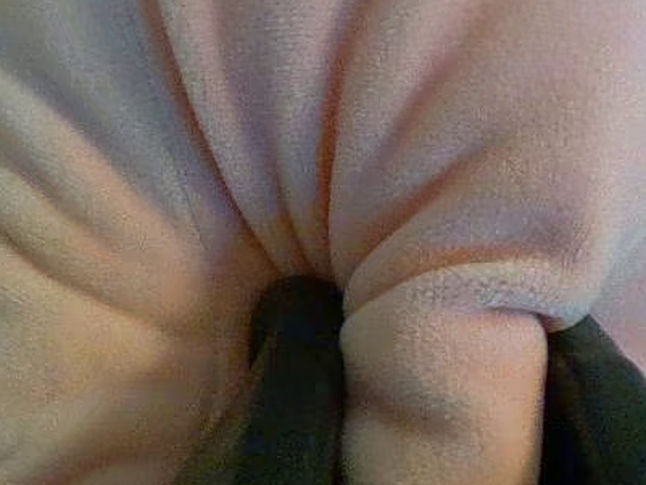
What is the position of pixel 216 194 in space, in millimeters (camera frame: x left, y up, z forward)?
(15, 7, 97)

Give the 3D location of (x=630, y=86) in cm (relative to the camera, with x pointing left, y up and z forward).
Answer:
(-3.6, 1.8, 7.5)

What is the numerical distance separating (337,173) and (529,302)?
29mm

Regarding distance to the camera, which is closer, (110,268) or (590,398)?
(590,398)

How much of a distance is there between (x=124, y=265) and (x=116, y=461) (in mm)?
28

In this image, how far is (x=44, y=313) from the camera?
0.313 feet

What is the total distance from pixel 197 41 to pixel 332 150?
0.02 meters

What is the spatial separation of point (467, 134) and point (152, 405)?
58 millimetres

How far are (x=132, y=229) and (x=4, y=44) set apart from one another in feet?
0.10

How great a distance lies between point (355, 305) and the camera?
0.272 ft

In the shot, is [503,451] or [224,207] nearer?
[503,451]

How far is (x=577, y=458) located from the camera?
0.196 feet

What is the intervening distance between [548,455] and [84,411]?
0.06m

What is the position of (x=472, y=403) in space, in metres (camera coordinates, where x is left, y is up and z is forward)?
(-0.015, -0.016, 0.065)

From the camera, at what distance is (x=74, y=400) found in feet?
0.30

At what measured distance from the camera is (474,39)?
0.07 m

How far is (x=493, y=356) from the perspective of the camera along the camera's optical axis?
2.68 inches

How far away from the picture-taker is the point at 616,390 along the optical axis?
63 millimetres

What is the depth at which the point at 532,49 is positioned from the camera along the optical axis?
0.07 metres

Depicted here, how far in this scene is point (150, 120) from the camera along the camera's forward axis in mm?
92

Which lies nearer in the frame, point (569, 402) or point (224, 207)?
point (569, 402)
